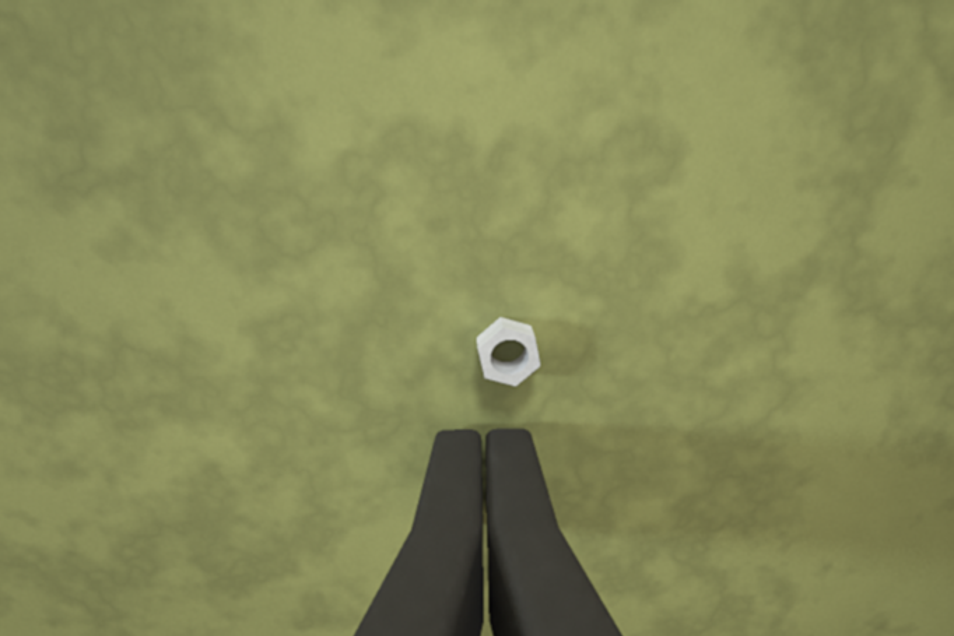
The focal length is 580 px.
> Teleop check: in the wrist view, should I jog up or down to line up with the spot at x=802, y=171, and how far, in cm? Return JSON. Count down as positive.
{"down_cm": -5.6}
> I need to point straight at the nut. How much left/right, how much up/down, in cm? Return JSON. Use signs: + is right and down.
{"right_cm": 0.5, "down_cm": -2.4}
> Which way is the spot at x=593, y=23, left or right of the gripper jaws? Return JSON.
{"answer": "right"}
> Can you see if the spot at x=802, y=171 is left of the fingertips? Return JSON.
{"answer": false}
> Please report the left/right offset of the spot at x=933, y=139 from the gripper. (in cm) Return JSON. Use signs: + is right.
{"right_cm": 7.2}
